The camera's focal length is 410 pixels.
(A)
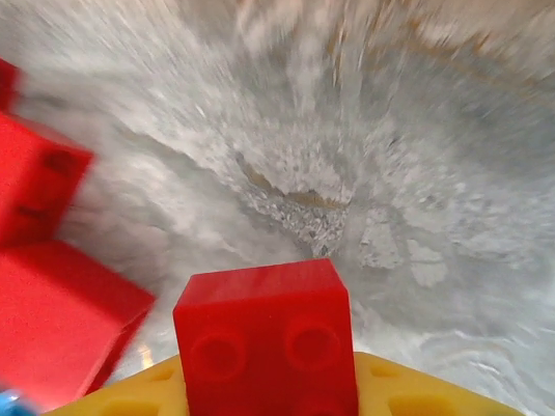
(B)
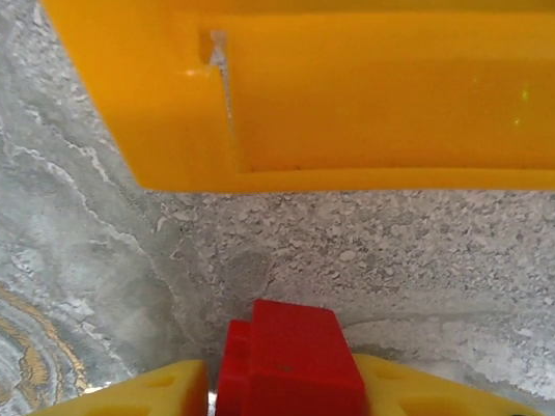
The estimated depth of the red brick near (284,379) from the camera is 65 mm.
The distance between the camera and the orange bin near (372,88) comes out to 48 mm.
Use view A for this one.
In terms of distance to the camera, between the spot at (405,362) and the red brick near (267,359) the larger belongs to the spot at (405,362).
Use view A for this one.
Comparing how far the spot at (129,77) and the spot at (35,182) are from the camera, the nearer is the spot at (35,182).
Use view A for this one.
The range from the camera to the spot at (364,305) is 134 mm.
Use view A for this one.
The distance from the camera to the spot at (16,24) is 133 mm.
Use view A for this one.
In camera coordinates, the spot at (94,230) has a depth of 134 mm.
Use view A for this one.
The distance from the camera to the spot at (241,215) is 134 mm.
